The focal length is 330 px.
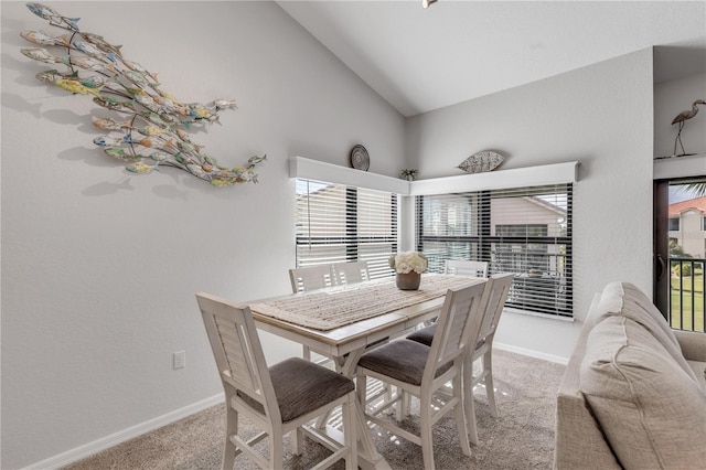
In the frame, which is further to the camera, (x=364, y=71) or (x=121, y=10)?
(x=364, y=71)

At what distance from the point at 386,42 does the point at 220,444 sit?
3.48 metres

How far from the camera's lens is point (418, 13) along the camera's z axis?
272 cm

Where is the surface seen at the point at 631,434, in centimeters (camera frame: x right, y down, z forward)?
(66, 47, 79)

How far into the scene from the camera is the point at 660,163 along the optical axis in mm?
2846

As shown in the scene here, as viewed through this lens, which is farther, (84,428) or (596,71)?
(596,71)

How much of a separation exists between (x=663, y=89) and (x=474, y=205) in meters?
1.89

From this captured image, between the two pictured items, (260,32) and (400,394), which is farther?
(260,32)

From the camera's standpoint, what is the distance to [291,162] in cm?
296

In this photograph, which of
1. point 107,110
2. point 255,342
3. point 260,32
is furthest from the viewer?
point 260,32

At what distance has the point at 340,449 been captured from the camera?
151cm

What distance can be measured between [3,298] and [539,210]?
4.06 m

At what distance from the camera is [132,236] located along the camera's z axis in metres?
2.11

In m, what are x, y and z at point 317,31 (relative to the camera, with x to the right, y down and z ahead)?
(-0.34, -1.96, 3.17)

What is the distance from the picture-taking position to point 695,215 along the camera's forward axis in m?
2.82

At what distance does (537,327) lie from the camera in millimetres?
3346

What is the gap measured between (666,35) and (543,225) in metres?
1.71

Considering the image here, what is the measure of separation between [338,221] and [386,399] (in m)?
1.78

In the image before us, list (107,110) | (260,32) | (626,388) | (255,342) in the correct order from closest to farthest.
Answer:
(626,388) < (255,342) < (107,110) < (260,32)

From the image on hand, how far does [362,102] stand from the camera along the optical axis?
3.75m

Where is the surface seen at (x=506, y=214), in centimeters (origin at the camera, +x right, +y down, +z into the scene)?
(165, -22, 355)

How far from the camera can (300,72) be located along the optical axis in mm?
3102

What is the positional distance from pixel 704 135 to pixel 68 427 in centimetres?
504
